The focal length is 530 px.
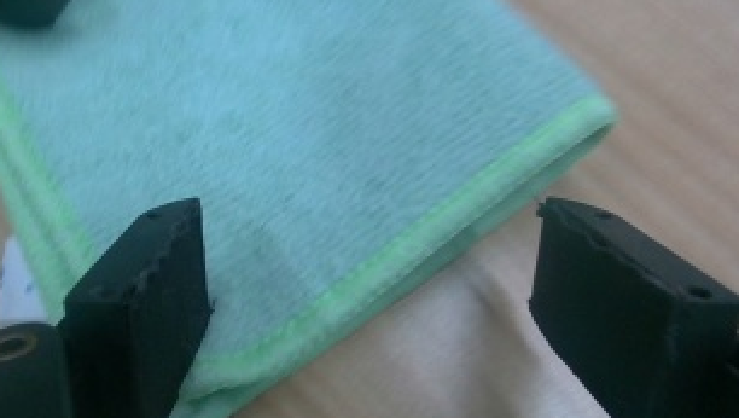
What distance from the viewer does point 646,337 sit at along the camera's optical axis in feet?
0.237

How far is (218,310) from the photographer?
0.317 ft

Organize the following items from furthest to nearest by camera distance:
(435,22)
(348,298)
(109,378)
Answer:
(435,22)
(348,298)
(109,378)

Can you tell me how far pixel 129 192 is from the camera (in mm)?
114

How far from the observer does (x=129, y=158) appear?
0.392ft

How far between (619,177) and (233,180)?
0.096m

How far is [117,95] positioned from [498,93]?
10.1 cm

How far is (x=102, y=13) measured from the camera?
0.150 meters

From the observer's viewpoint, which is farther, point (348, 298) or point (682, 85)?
point (682, 85)

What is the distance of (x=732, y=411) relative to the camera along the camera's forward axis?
68 mm

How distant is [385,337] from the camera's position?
0.120m

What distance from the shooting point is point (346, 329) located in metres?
0.118

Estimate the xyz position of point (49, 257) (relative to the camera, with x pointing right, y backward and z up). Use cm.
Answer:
(-7.0, -11.0, -1.1)

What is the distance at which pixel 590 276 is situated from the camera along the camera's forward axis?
0.273 ft

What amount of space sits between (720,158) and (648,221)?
0.092 feet

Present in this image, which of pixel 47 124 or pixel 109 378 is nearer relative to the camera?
pixel 109 378

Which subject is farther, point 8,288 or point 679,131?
point 679,131

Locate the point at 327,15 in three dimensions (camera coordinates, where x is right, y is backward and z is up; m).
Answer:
(-0.011, -0.137, 0.051)

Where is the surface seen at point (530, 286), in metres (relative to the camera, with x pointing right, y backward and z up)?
(0.037, -0.126, -0.018)

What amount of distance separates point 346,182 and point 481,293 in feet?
0.135

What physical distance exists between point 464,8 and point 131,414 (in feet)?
0.397

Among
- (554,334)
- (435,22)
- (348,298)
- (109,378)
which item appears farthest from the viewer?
(435,22)

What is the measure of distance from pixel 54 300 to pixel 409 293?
0.248 feet
